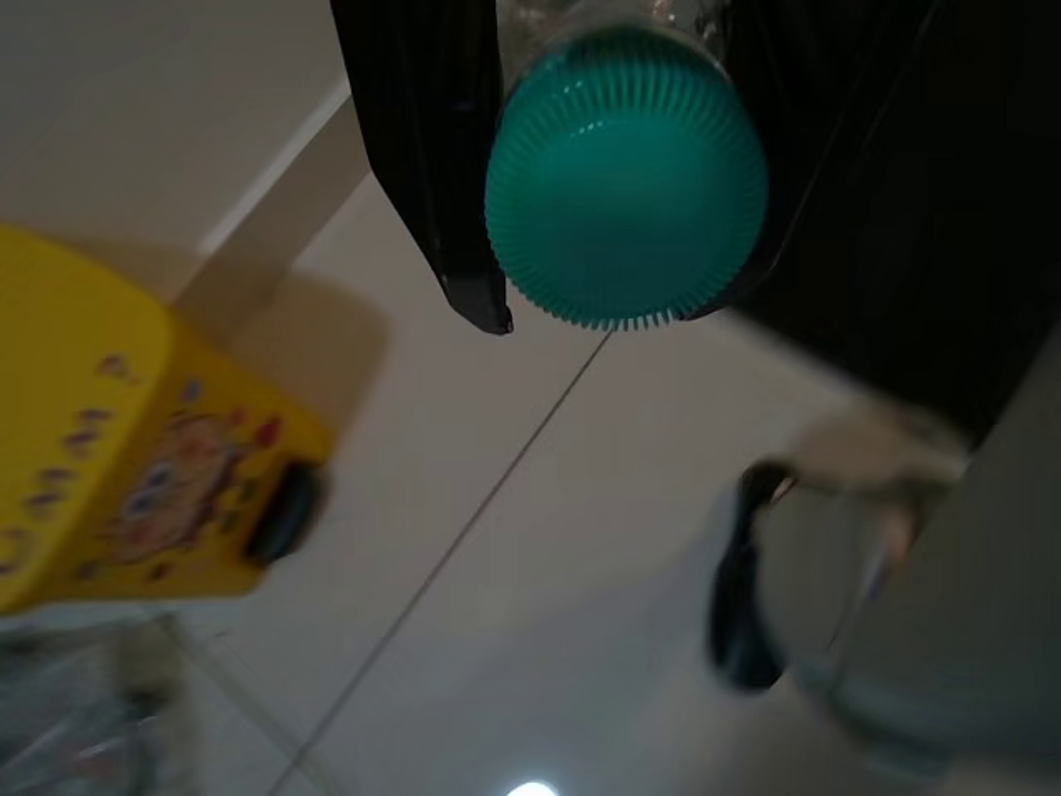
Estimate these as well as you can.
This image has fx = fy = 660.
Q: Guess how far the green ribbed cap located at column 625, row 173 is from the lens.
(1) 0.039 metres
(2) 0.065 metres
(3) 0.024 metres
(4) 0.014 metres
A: 2
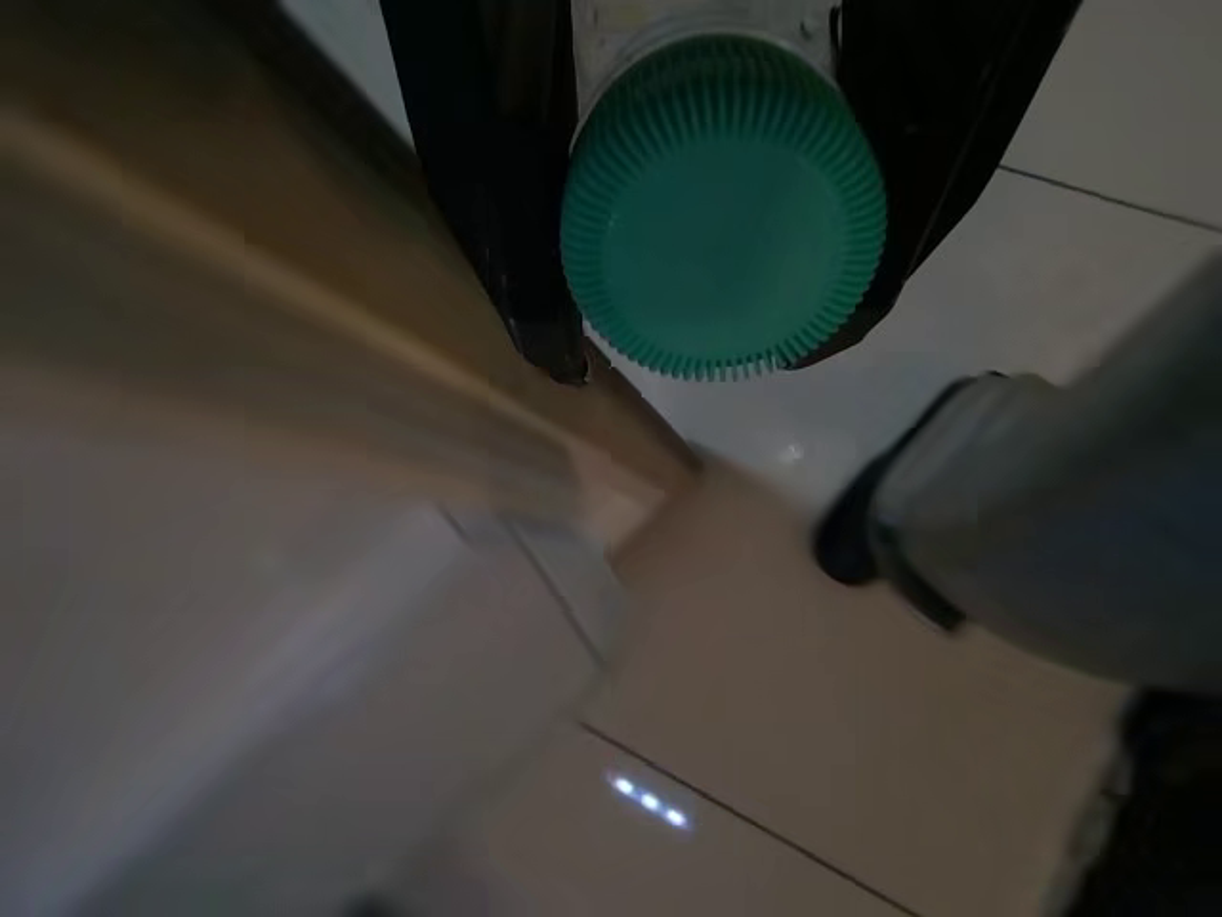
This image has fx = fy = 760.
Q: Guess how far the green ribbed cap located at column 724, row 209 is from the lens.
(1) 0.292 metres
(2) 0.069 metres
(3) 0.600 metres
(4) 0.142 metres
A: 2
